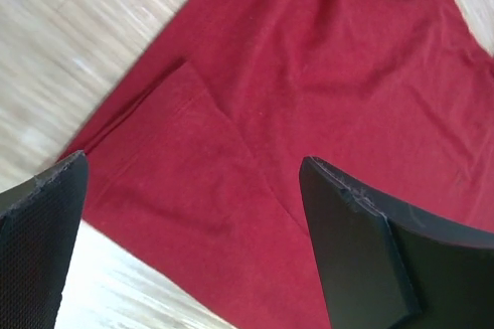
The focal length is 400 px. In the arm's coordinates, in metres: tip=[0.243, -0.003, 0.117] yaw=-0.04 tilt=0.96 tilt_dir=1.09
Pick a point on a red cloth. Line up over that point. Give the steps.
Red cloth: pixel (327, 47)
Spot straight below the gripper: (109, 138)
Offset right in the image ~ 0.184 m
Offset up in the image ~ 0.066 m
Image right, in the arm's axes = (cos(yaw), sin(yaw)) = (cos(-0.04), sin(-0.04)) = (0.999, -0.040)
Image up, in the arm's axes = (-sin(yaw), cos(yaw)) = (0.040, 0.999)
Move = offset right * image right + offset up * image up = 0.184 * (0.999, -0.040) + 0.066 * (0.040, 0.999) = (0.186, 0.059) m
Target = tip + move = (0.243, -0.003) + (0.186, 0.059) = (0.429, 0.056) m
Length of the move = sqrt(0.186**2 + 0.059**2) = 0.195 m
Already lined up (within 0.02 m)? 0.195 >= 0.02, so no
